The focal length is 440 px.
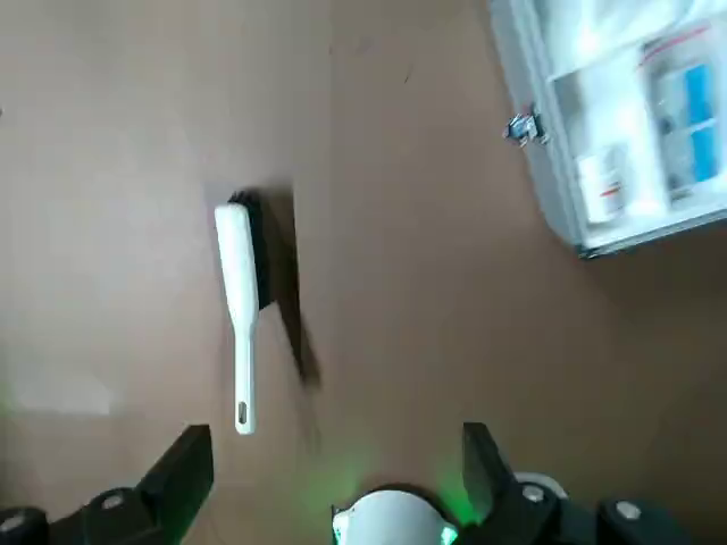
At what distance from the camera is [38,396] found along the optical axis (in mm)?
674

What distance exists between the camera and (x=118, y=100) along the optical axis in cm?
50.7

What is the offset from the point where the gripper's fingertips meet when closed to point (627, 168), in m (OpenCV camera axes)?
(0.233, -0.145, 0.217)

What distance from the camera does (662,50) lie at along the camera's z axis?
1.127 ft

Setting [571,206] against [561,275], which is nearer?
[571,206]

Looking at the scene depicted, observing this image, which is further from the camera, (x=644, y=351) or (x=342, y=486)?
(x=342, y=486)

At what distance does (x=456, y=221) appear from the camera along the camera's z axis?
0.50 metres

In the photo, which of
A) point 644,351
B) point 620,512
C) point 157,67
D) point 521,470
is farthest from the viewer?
point 521,470

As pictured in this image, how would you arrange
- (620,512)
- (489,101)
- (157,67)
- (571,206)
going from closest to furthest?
1. (620,512)
2. (571,206)
3. (489,101)
4. (157,67)

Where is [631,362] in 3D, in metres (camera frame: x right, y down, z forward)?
(0.325, 0.108, 0.533)

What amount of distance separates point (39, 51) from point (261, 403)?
0.51 meters

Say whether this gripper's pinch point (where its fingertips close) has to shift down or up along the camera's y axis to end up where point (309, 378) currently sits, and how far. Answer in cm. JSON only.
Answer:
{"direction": "down", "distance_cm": 8.8}

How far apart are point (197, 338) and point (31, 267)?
9.73 inches

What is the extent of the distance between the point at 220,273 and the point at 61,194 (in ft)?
0.74

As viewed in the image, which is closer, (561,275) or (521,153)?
(521,153)

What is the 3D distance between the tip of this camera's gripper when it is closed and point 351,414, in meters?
0.48

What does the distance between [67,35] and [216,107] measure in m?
0.18

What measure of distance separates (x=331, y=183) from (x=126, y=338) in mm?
372

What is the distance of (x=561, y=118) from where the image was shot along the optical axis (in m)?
0.35

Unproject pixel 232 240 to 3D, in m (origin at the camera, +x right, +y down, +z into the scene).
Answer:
(-0.146, -0.038, 0.483)

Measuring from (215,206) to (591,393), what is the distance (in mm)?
525

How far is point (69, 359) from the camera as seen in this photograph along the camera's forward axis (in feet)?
2.10

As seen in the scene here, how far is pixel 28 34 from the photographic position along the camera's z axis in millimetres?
494

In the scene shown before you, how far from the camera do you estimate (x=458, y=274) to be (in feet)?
1.72

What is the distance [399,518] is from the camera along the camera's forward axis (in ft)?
1.95

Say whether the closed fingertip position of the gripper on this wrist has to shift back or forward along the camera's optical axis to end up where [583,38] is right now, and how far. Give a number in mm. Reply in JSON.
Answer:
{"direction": "forward", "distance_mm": 191}

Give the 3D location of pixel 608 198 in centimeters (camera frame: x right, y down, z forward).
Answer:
(20.8, -6.5, 37.3)
